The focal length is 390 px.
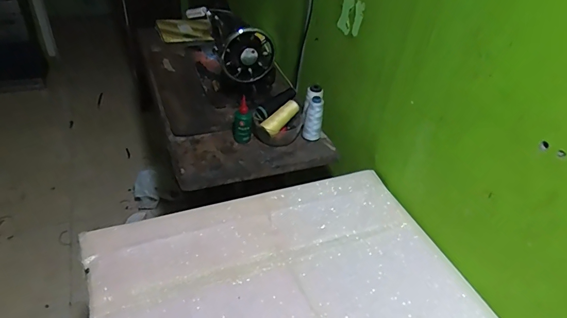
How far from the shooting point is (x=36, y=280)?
4.500 feet

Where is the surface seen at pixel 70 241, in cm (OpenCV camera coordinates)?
(-84.3, 32.5, 153.6)

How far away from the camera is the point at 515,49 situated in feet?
1.722

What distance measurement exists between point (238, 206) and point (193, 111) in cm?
32.5

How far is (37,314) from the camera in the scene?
4.194ft

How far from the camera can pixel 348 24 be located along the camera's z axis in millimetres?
863

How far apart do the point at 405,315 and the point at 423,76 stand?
1.340 feet

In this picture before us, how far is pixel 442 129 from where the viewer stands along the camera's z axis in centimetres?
68.8

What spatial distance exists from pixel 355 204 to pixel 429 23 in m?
0.363

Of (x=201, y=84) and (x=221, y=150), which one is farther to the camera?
(x=201, y=84)

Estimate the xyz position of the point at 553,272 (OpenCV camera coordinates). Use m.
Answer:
(0.373, 0.157, 0.536)

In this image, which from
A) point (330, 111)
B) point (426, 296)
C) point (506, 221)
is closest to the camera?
point (506, 221)

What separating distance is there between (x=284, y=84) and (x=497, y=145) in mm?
642

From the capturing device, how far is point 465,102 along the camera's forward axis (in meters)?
0.619

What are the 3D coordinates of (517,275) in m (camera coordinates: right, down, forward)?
(0.358, 0.178, 0.594)

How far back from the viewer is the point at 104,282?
63.5 cm

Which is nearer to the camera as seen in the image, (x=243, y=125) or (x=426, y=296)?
(x=426, y=296)

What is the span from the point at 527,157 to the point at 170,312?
57.1 cm

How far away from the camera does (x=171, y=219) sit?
0.728 meters

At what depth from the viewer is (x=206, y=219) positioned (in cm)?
73.7

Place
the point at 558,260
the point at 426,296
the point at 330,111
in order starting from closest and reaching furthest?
the point at 558,260
the point at 426,296
the point at 330,111

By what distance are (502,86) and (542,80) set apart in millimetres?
61

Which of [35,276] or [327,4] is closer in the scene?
[327,4]
